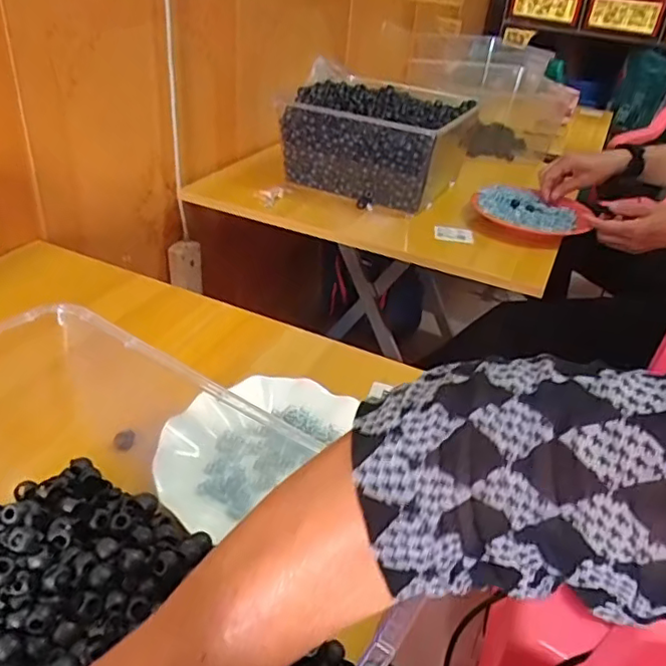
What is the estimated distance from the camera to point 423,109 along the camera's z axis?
1.114 metres

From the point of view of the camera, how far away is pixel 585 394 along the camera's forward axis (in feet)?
0.711

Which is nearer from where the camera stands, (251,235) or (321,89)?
(321,89)

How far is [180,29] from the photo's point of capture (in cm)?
94.8

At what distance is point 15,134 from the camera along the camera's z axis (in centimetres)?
70.7

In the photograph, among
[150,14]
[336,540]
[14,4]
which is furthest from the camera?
[150,14]

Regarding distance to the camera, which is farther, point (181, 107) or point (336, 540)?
point (181, 107)

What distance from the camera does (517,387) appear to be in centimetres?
22.7

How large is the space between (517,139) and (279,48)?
0.627m

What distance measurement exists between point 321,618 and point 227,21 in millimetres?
969

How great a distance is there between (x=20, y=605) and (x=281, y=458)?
0.220 meters

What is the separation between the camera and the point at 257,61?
136.8 centimetres

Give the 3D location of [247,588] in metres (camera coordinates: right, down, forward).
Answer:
(-0.032, 0.097, 0.228)

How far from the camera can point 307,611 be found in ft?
0.755

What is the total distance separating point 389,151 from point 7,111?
1.739 ft

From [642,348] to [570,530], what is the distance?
3.500ft

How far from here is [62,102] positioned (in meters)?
0.760

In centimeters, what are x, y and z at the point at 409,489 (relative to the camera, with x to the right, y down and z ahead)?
(2.8, 5.8, 22.1)

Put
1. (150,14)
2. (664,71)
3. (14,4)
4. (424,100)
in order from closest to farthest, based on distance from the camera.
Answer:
1. (14,4)
2. (150,14)
3. (424,100)
4. (664,71)

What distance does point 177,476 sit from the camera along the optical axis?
1.527 ft

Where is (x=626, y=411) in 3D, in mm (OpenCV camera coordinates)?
(100, 27, 204)

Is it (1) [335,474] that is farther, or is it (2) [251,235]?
(2) [251,235]

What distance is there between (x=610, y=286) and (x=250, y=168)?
66.7cm
